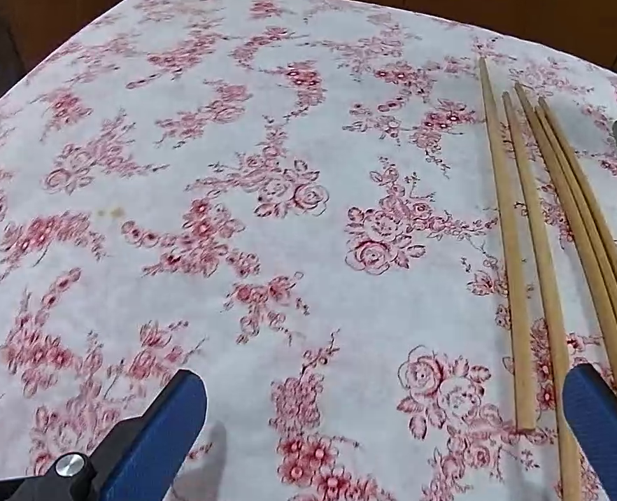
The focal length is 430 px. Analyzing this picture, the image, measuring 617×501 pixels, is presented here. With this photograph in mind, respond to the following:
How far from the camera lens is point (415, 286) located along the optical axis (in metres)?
0.179

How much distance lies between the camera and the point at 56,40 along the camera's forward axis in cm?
123.4

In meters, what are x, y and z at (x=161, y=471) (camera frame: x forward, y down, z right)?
(0.089, 0.052, -0.037)

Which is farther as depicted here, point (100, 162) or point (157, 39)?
point (157, 39)

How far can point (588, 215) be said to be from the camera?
19.8 centimetres

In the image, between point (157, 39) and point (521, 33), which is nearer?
point (157, 39)

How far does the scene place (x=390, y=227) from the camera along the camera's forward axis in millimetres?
199

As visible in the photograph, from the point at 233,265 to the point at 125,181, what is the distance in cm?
8.4

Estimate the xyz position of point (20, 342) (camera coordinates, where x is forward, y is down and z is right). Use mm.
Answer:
(161, 40, -133)

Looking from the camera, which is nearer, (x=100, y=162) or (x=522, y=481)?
(x=522, y=481)

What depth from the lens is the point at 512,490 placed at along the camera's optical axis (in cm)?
12.6

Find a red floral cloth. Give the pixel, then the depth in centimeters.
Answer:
[177, 185], 21.3 centimeters

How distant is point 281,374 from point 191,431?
5.3cm

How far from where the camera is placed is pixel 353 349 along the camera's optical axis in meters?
0.163

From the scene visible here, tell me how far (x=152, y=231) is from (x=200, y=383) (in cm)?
10.0

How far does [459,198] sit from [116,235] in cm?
17.3

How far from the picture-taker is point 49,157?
22.9 centimetres

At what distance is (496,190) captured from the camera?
21.3 cm
